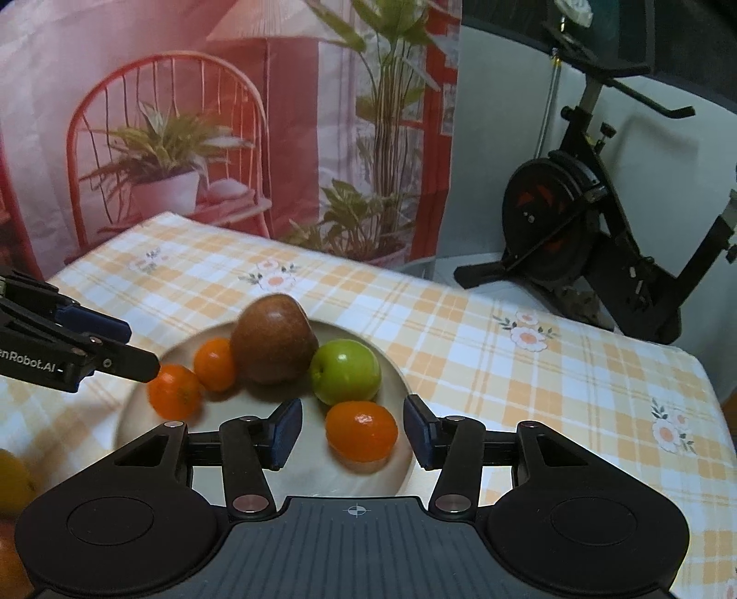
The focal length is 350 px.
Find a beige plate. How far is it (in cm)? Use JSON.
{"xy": [313, 471], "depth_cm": 19.4}
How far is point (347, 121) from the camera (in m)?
0.67
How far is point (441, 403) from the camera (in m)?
0.24
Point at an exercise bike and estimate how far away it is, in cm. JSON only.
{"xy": [558, 196], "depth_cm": 94.3}
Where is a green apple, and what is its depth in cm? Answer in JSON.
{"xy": [344, 369], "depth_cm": 20.9}
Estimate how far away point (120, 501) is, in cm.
4.9
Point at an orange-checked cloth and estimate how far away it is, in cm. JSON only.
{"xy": [640, 404], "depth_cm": 22.4}
